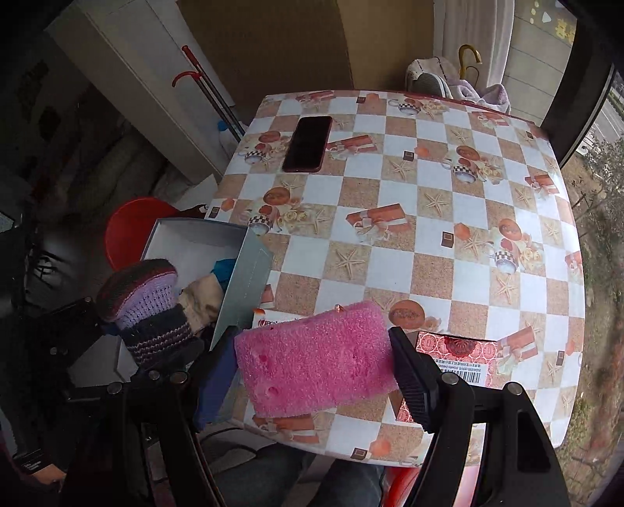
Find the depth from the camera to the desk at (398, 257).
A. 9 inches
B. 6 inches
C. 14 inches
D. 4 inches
C
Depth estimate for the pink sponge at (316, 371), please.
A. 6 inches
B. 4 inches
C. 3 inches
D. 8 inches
B
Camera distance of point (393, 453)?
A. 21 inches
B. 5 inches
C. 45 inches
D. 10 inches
D
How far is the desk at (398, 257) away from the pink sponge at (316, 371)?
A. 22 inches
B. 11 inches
B
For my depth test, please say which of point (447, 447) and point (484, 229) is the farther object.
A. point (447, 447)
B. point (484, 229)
B
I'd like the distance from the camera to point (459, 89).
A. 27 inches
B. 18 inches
B
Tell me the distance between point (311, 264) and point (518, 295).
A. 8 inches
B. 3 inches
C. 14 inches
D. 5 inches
C
